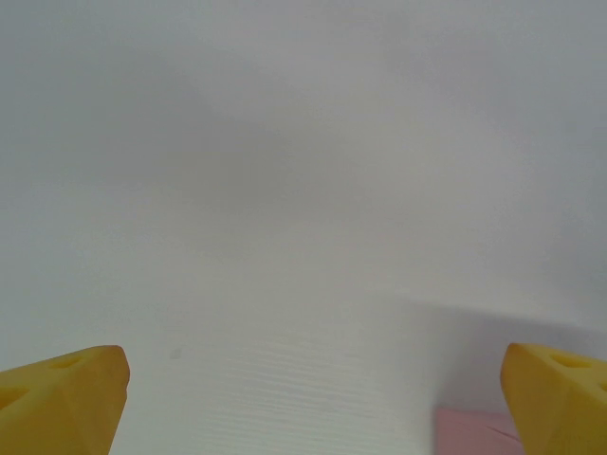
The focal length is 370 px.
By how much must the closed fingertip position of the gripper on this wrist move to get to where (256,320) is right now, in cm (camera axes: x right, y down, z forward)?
(-3.1, 2.7, 15.1)

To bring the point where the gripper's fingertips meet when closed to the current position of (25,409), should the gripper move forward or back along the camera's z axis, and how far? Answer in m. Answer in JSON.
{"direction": "back", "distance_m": 0.030}

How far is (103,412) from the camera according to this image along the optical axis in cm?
8.5

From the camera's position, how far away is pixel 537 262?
12.47 inches

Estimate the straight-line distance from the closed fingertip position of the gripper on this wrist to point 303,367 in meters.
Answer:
0.163

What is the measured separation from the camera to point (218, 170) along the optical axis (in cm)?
26.2

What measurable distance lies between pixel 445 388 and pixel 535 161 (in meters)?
0.225

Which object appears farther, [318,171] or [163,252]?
[318,171]

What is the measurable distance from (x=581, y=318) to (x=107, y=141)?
400 mm

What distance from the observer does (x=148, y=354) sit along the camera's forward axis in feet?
0.732

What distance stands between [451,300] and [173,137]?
239mm

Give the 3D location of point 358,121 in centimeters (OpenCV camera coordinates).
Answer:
(4.8, -8.6, 30.2)

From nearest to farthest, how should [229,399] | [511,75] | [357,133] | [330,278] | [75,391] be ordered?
[75,391] < [229,399] < [330,278] < [357,133] < [511,75]

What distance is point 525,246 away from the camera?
0.317 meters

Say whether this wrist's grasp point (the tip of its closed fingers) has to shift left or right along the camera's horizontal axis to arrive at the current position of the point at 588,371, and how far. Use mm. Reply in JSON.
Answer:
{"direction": "right", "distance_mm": 56}

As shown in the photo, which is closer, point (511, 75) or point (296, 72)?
point (296, 72)

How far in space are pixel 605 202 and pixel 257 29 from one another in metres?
0.360

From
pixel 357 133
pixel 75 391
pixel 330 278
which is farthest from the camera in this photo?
pixel 357 133

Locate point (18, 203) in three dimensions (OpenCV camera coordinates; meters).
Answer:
(-0.172, -0.015, 0.224)

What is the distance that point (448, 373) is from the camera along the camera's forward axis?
27.1 cm

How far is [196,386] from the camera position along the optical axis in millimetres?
226

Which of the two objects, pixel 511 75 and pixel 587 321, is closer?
pixel 587 321

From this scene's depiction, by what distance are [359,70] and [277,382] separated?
0.833ft

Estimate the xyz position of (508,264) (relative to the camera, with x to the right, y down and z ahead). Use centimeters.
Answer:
(17.4, 3.1, 30.8)

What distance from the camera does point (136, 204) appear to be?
9.53 inches

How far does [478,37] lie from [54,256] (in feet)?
1.338

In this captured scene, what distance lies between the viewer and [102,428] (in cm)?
8.5
